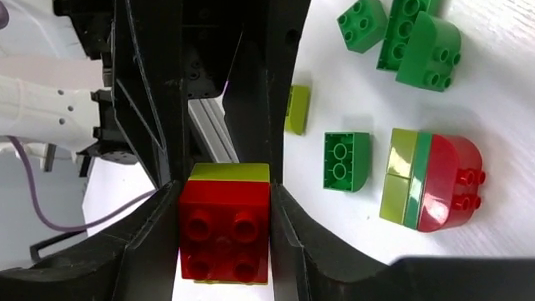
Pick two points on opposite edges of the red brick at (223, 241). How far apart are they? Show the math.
Physical span ~ 3.4 cm
Endpoints: (222, 281), (225, 181)
Apparent span = sqrt((225 - 222)**2 + (281 - 181)**2) = 100 px
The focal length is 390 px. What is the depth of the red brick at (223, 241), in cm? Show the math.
Depth = focal length * physical span / apparent span = 390 * 3.4 / 100 = 13.3 cm
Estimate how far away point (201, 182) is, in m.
0.143
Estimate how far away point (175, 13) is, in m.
0.144
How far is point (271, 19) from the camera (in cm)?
16.1
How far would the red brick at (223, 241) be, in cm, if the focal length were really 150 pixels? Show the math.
Depth = focal length * physical span / apparent span = 150 * 3.4 / 100 = 5.1 cm
